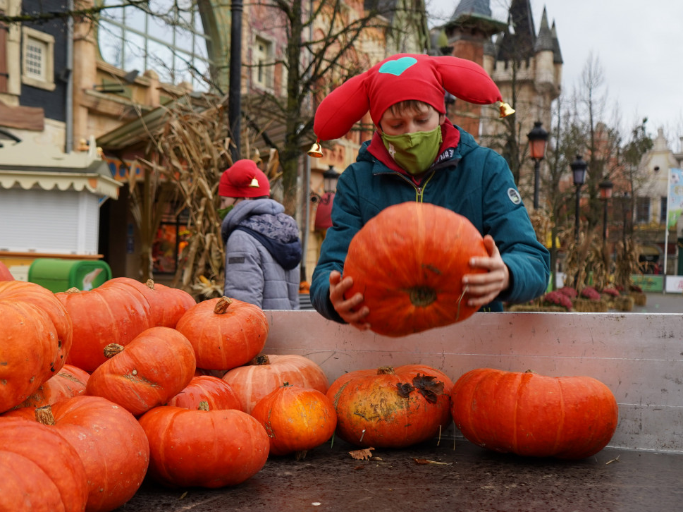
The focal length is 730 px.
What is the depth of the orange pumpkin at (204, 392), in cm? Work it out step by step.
Opposite edges: (166, 404), (241, 404)
True span ~ 32.0 cm
Span in the image = 241 - 166 = 75 px
Distance = focal length * true span / span in the image = 730 * 32.0 / 75 = 311.5 cm
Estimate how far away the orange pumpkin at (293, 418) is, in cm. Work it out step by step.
Opposite edges: (269, 449), (336, 413)
True span ~ 29.9 cm
Span in the image = sqrt((336 - 269)**2 + (449 - 413)**2) = 76 px
Distance = focal length * true span / span in the image = 730 * 29.9 / 76 = 287.2 cm
